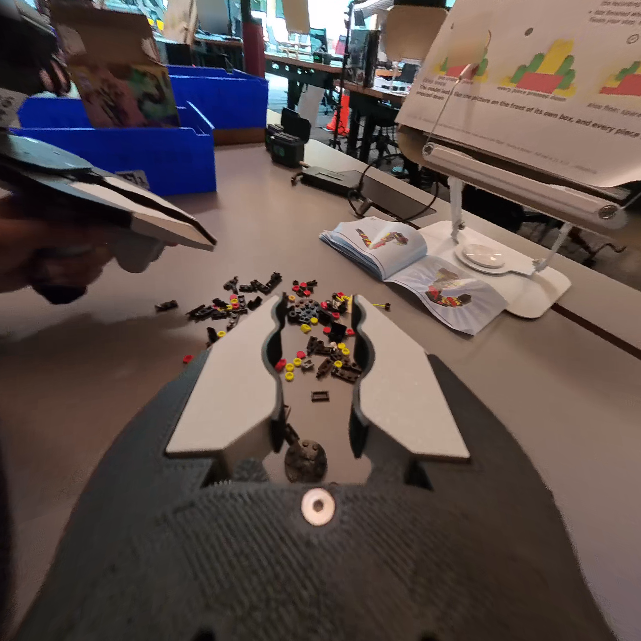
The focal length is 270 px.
> Nearer to camera: the Lego box at (126, 91), or the white stand at (511, 180)?
The white stand sits closer.
> Estimate how far from the lens the spot at (441, 177) is.
Maybe 237.1 cm.
> need distance the white stand at (511, 180) to the Lego box at (126, 91)
Somewhere around 59.5 cm.
> Give me the range from the camera to the spot at (434, 136).
Its depth is about 33.3 cm.
> What's the distance to the spot at (22, 63) from the camera position?
17.3 cm or so.
> Are the camera and the spot at (205, 289) separated by more than 17 cm? Write 1 for yes and 0 for no.
1
